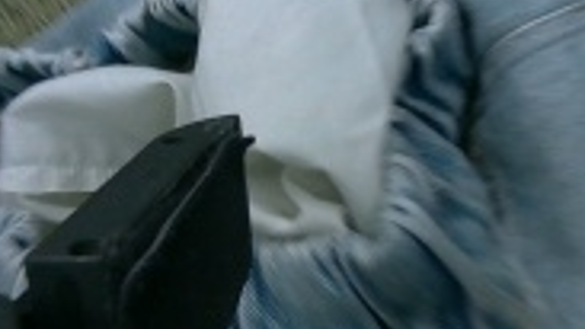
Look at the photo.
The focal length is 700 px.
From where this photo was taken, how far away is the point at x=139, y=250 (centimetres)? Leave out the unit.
7.5

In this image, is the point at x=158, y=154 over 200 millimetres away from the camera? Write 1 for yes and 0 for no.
0

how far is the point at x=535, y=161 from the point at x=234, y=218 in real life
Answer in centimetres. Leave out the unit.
11.0

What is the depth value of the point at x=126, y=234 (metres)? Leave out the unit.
0.074

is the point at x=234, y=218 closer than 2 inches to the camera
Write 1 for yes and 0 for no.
0

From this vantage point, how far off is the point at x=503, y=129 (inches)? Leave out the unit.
7.3

